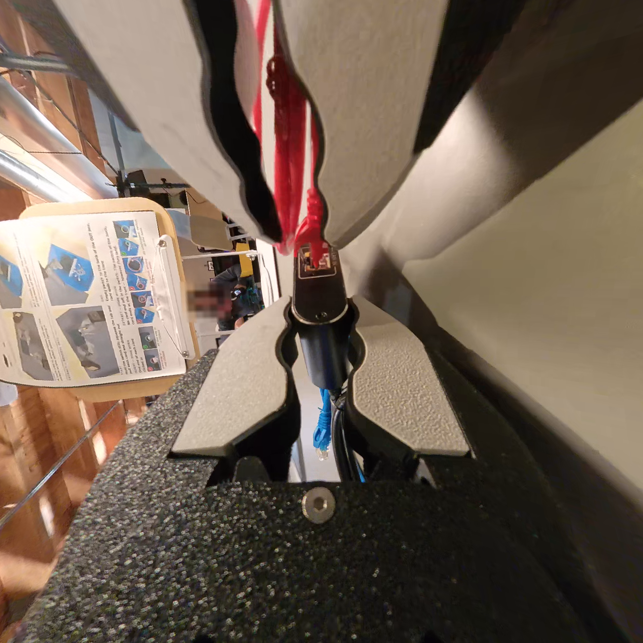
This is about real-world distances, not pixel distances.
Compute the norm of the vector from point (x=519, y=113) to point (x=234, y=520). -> 116 millimeters
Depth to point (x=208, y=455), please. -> 62 millimeters
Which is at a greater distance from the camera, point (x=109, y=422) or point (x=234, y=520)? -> Point (x=109, y=422)
